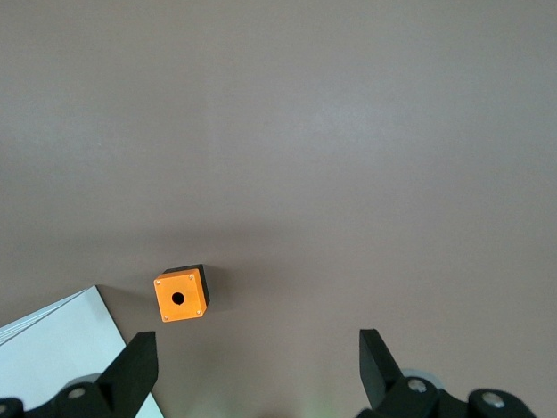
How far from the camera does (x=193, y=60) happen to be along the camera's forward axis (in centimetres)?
59.7

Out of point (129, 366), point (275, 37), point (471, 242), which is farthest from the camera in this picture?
point (471, 242)

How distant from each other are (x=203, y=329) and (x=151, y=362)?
54.8 cm

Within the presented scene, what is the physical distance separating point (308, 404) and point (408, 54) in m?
0.677

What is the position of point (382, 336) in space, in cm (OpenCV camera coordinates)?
(19.9, 24.3, 65.4)

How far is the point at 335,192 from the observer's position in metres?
0.620

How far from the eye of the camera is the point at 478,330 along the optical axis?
0.648 meters

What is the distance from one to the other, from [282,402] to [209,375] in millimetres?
152

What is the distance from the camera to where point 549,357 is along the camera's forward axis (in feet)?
2.136

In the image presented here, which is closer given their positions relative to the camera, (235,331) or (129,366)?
(129,366)

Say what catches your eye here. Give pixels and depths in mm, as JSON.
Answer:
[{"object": "orange cube", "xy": [181, 296], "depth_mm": 598}]

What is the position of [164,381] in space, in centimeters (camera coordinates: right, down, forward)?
(-22.5, 34.1, 67.7)

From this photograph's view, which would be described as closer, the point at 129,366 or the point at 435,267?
the point at 129,366

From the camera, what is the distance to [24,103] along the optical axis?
0.613 meters

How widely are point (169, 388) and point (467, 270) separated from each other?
617mm

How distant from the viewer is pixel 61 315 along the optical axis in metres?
0.535

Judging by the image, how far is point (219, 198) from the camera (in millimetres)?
627

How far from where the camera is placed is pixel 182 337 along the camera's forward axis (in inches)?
26.11
